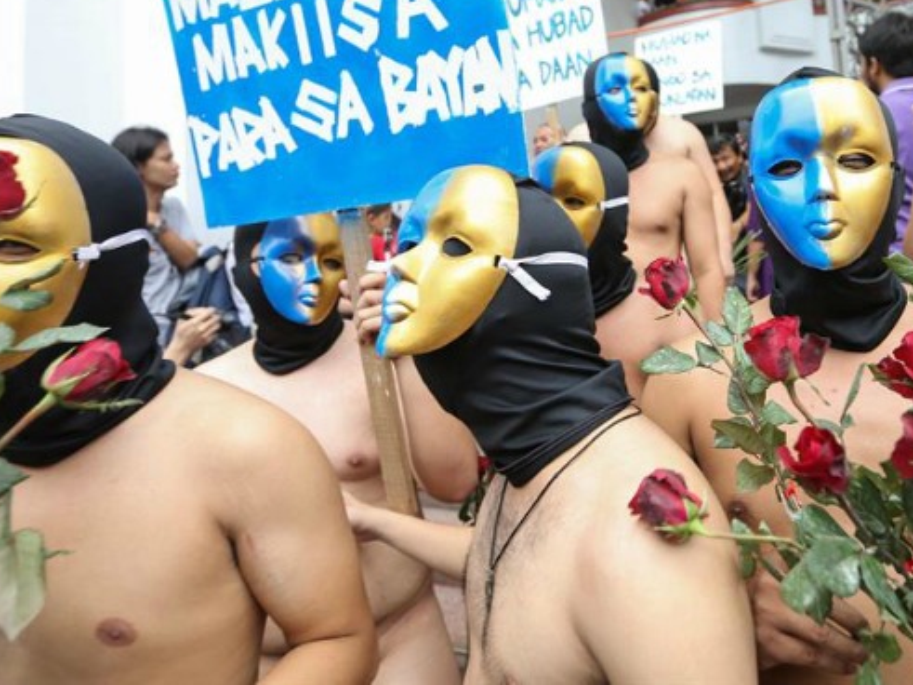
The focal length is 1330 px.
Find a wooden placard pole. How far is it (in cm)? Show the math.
Pixel: (378, 380)
Opposite edges: (344, 209), (408, 514)
Apparent size = sqrt((408 - 344)**2 + (514 - 209)**2) = 312 px
Physical size ~ 44.9 cm
Depth = focal length * physical size / apparent size = 1330 * 44.9 / 312 = 191.4 cm
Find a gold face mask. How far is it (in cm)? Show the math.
Pixel: (449, 259)
Opposite edges: (400, 354), (493, 168)
Apparent size = sqrt((493 - 400)**2 + (354 - 168)**2) = 208 px
Physical size ~ 23.4 cm
Depth = focal length * physical size / apparent size = 1330 * 23.4 / 208 = 149.6 cm
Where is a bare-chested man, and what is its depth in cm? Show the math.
Pixel: (655, 177)
Opposite edges: (599, 58), (718, 315)
Apparent size = sqrt((718 - 599)**2 + (315 - 58)**2) = 283 px
Physical size ~ 65.3 cm
Depth = focal length * physical size / apparent size = 1330 * 65.3 / 283 = 306.9 cm
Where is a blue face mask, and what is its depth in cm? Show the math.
Pixel: (822, 168)
Opposite edges: (813, 79), (832, 268)
Apparent size = sqrt((832 - 813)**2 + (268 - 79)**2) = 190 px
Physical size ~ 23.5 cm
Depth = focal length * physical size / apparent size = 1330 * 23.5 / 190 = 164.5 cm
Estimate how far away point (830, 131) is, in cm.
163.8
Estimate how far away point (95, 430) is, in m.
1.533
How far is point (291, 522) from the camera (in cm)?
154.7
